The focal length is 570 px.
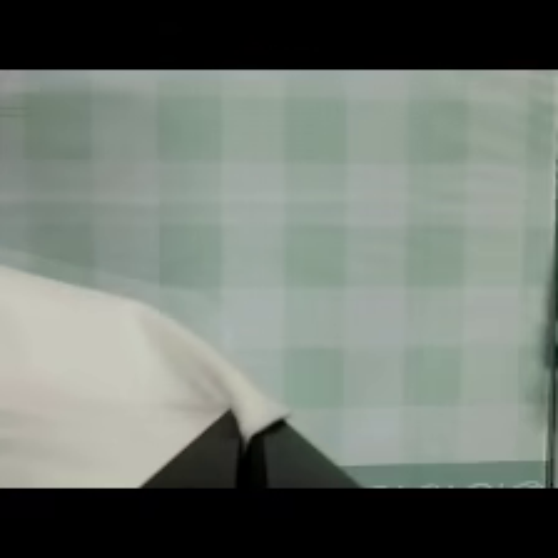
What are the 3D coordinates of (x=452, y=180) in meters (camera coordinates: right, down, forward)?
(0.138, -0.085, 0.376)

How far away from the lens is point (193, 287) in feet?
1.204

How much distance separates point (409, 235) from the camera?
1.233 ft

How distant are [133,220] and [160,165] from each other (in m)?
0.038

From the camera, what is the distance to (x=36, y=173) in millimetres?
352

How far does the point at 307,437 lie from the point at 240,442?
0.226 meters

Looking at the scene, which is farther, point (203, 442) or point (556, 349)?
point (556, 349)

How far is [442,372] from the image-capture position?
384 millimetres

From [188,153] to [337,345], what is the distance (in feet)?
0.515

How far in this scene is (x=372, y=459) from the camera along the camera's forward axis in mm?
386

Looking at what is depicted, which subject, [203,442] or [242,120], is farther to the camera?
[242,120]

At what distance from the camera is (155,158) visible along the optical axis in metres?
0.358

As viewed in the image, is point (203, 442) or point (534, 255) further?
point (534, 255)

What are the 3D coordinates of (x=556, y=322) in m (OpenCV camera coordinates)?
(0.212, 0.008, 0.387)

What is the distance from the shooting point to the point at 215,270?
367 millimetres

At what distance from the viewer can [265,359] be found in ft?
1.227

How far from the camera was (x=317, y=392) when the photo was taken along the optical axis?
1.243 feet

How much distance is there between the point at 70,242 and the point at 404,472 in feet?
0.877

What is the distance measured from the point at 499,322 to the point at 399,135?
141mm

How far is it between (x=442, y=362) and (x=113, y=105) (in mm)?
269

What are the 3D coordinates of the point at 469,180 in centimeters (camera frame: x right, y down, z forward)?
(15.0, -8.5, 37.7)
